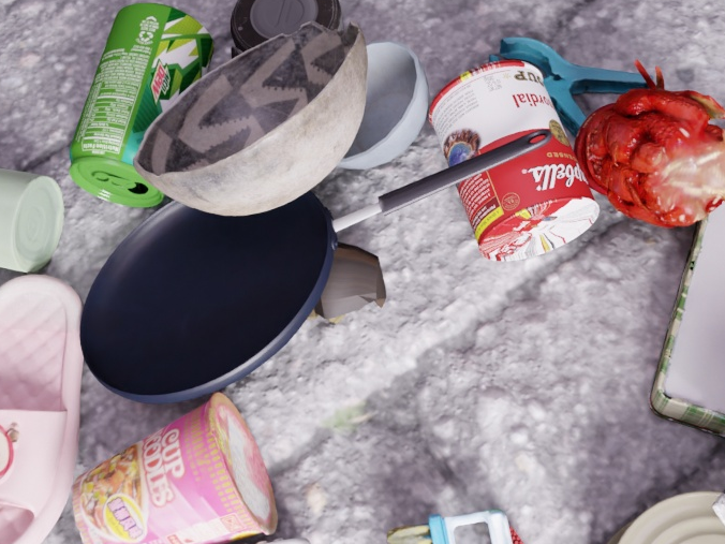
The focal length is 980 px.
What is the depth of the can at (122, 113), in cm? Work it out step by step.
Edge pixels: (172, 7), (107, 200)
Actual size ≈ 16.0 cm
Apparent size = sqrt((172 - 107)^2 + (200 - 7)^2) = 204 px
Distance = focal length * actual size / apparent size = 980 * 16.0 / 204 = 76.9 cm
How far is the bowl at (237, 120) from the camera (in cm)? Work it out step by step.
Edge pixels: (139, 173), (366, 43)
Actual size ≈ 18.2 cm
Apparent size = sqrt((366 - 139)^2 + (173 - 43)^2) = 262 px
Distance = focal length * actual size / apparent size = 980 * 18.2 / 262 = 68.1 cm
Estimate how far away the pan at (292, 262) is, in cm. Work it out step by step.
Edge pixels: (93, 375), (544, 131)
Actual size ≈ 35.4 cm
Apparent size = sqrt((544 - 93)^2 + (375 - 131)^2) = 513 px
Distance = focal length * actual size / apparent size = 980 * 35.4 / 513 = 67.6 cm
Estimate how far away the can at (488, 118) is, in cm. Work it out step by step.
Edge pixels: (477, 67), (548, 251)
Actual size ≈ 14.0 cm
Apparent size = sqrt((548 - 477)^2 + (251 - 67)^2) = 197 px
Distance = focal length * actual size / apparent size = 980 * 14.0 / 197 = 69.6 cm
